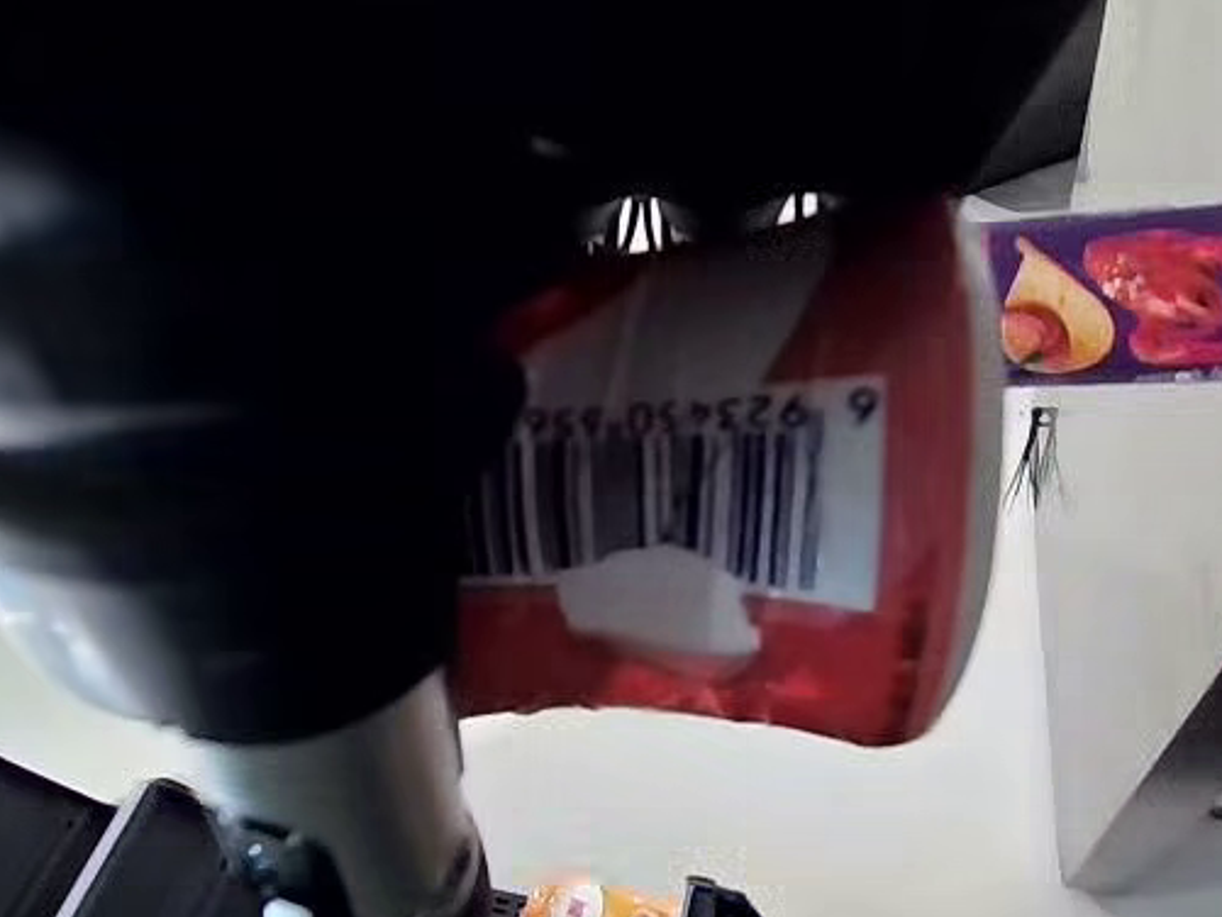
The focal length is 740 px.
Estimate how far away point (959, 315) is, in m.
0.064
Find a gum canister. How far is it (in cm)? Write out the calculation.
Pixel: (737, 510)
Edges: (715, 716), (754, 232)
Size in pixels = √((754 - 715)² + (716 - 232)²) = 486 px
Actual size ≈ 5.0 cm
Distance from the camera = focal length × actual size / size in pixels = 740 × 5.0 / 486 = 7.6 cm
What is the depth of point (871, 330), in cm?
6.6
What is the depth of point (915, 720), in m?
0.077
